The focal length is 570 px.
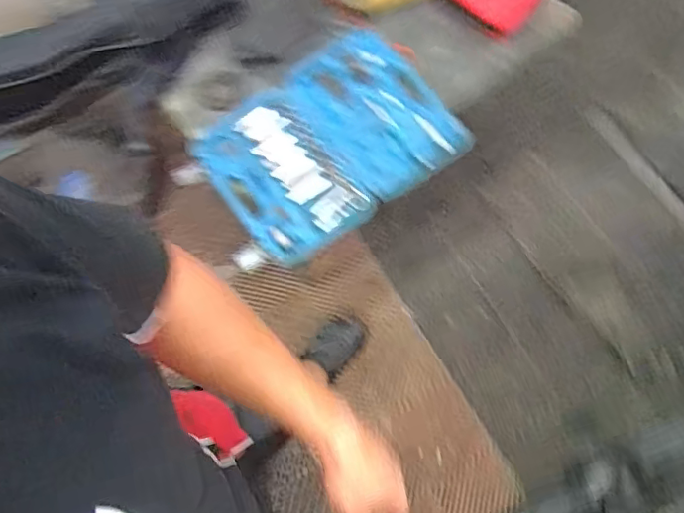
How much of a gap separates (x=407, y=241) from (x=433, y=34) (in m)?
0.658

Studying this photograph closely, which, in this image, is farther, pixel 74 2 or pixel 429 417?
pixel 429 417

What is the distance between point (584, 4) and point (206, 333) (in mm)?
1822

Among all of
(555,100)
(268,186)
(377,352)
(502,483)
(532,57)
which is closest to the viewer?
(268,186)

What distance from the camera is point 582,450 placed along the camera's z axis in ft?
4.297

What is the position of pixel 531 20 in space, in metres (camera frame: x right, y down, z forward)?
(0.341, -0.425, 1.025)

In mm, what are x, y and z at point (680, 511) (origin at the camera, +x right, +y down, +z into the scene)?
(542, 409, 913)

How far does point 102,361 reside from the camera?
0.287 meters

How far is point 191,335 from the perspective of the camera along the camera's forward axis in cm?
46.1

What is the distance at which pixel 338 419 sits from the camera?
54.3cm

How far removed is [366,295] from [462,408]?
15.13 inches

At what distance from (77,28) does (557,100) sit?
61.93 inches

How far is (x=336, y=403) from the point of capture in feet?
1.792

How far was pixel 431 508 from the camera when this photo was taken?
1370mm

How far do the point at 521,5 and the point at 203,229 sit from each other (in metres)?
0.670

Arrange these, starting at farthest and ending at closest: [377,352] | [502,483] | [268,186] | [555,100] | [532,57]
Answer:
[555,100] > [377,352] > [502,483] > [532,57] > [268,186]

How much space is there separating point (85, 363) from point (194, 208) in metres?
0.683

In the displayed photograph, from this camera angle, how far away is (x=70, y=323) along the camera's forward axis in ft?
0.873

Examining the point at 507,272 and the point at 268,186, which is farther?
the point at 507,272

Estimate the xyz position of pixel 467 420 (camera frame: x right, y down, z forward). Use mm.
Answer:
(314, 410, 1426)

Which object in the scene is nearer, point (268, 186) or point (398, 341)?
point (268, 186)

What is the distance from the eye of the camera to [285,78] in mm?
987

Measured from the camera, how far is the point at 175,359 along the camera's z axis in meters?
0.487
